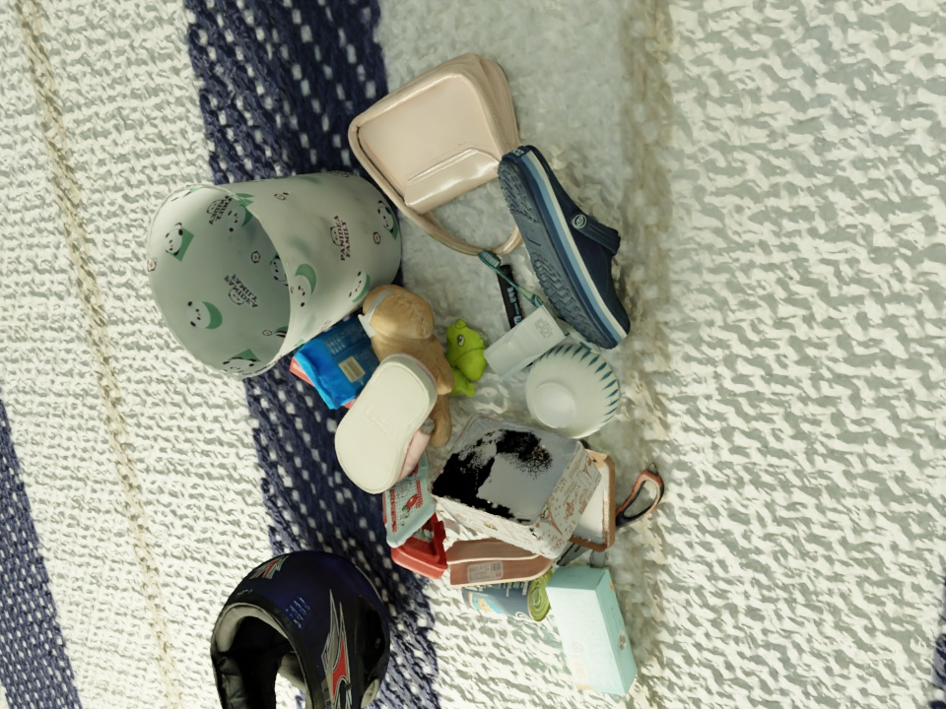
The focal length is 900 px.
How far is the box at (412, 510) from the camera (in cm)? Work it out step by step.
Edge pixels: (417, 463), (440, 577)
Actual size across the view ≈ 15.6 cm
Apparent size = √((440 - 417)² + (577 - 463)²) = 116 px
Distance = focal length · actual size / apparent size = 900 · 15.6 / 116 = 121.0 cm
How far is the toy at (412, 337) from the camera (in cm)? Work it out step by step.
Edge pixels: (377, 286), (447, 441)
Actual size across the view ≈ 22.0 cm
Apparent size = √((447 - 377)² + (441 - 286)²) = 170 px
Distance = focal length · actual size / apparent size = 900 · 22.0 / 170 = 116.5 cm
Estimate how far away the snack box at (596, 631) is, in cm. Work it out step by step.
Edge pixels: (573, 566), (609, 694)
Actual size across the view ≈ 17.7 cm
Apparent size = √((609 - 573)² + (694 - 566)²) = 133 px
Distance = focal length · actual size / apparent size = 900 · 17.7 / 133 = 119.8 cm
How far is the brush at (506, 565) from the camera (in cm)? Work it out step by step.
Edge pixels: (448, 569), (554, 560)
Actual size across the view ≈ 13.9 cm
Apparent size = √((554 - 448)² + (569 - 560)²) = 106 px
Distance = focal length · actual size / apparent size = 900 · 13.9 / 106 = 118.0 cm
